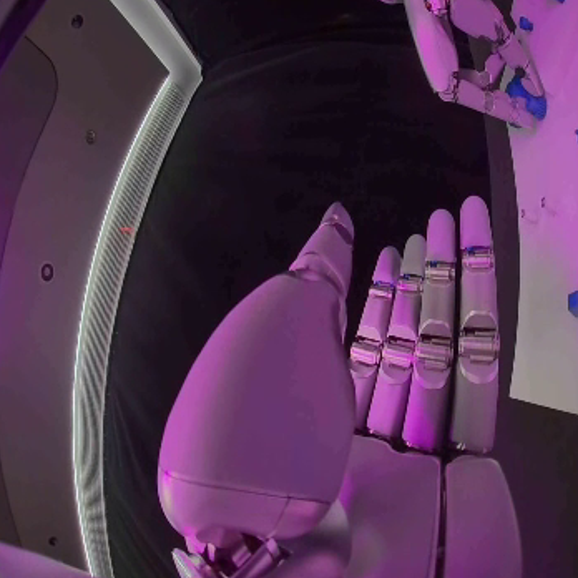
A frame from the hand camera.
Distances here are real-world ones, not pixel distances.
A straight line from the spot at (435,118) to the spot at (180,326) would be 38.8 inches long.
Relative to the camera, the spot at (514,324) sits at a depth of 6.4 inches.
Looking through the camera, the spot at (180,326) is about 29.9 inches away.
Measured from the camera, the closer of the spot at (520,244) and the spot at (301,110) is the spot at (520,244).
In camera coordinates, the spot at (248,95) has a depth of 34.8 inches.
